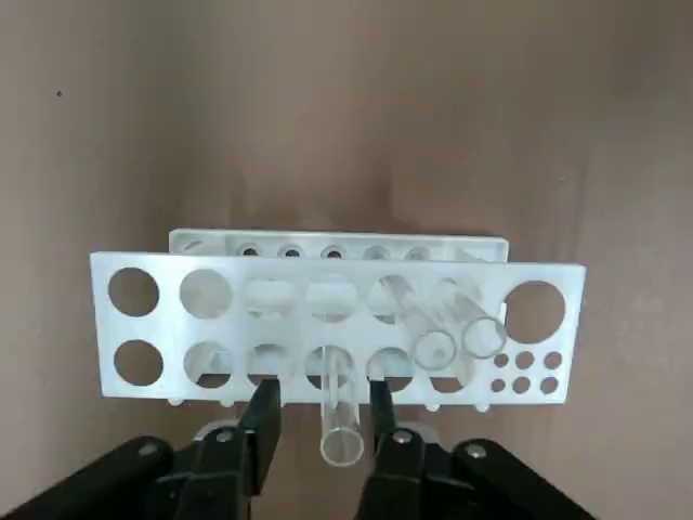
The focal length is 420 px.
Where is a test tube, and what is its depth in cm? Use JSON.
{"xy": [340, 441], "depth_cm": 14.3}
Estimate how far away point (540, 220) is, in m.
0.281
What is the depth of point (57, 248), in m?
0.279
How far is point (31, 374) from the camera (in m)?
0.297
